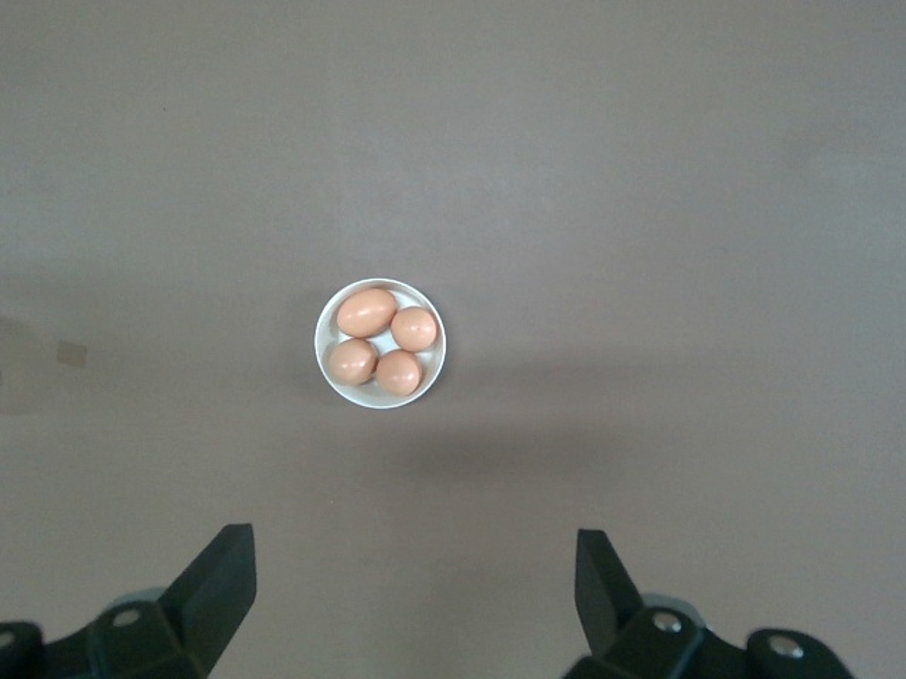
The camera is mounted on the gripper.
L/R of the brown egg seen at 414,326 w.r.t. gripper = left
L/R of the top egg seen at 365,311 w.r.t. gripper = left
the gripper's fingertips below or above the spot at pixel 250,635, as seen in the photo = above
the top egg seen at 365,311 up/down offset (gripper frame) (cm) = up by 5
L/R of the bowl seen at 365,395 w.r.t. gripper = left
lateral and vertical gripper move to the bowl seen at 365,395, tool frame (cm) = left by 7 and down by 3
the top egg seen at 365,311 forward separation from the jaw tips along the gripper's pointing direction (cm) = 35
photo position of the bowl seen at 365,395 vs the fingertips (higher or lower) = higher
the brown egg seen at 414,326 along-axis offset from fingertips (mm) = 335
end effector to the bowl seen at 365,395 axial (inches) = 14
